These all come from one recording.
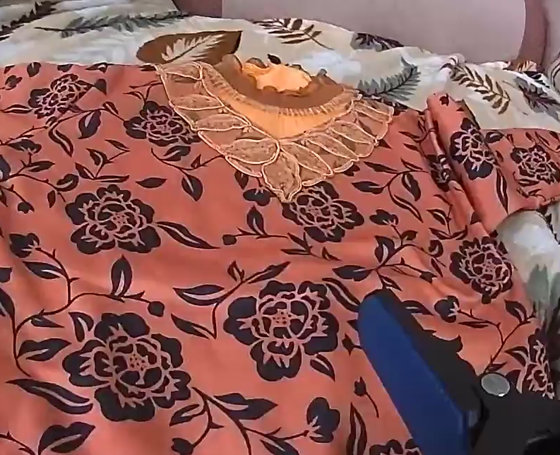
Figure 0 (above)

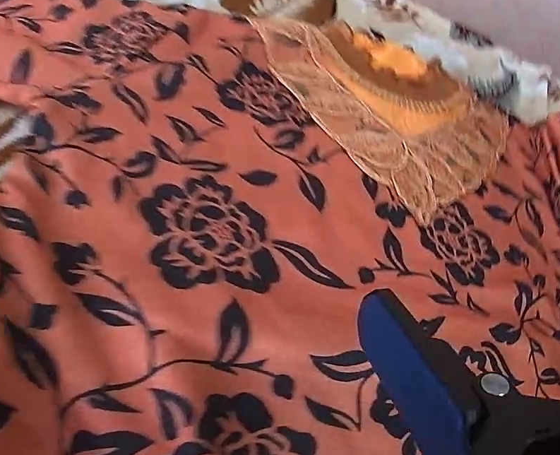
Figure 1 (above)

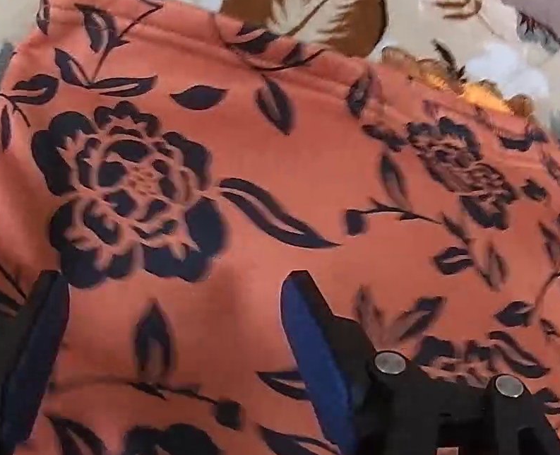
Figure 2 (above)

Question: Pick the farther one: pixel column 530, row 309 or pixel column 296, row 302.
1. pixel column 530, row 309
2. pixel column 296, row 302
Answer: 1

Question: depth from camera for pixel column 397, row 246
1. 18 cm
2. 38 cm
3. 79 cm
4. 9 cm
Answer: 1

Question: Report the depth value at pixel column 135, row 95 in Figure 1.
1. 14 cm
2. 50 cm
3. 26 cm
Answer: 3

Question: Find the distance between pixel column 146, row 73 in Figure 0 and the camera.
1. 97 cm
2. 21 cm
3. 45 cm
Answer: 3

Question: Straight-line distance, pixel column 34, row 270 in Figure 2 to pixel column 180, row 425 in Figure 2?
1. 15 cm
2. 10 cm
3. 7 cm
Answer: 3

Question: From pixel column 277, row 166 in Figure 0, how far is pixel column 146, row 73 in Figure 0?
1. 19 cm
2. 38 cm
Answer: 1

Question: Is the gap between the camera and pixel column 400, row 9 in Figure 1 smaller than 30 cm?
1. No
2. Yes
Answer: 1

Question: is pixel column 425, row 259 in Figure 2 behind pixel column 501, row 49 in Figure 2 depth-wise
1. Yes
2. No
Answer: 2

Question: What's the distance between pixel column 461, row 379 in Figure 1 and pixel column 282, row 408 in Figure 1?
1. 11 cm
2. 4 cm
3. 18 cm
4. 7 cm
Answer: 1

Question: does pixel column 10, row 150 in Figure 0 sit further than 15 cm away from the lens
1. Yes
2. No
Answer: 1

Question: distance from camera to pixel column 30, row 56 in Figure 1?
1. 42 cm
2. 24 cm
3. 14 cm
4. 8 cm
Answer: 2

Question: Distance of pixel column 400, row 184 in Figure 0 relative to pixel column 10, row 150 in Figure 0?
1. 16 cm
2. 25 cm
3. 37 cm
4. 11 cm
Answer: 3

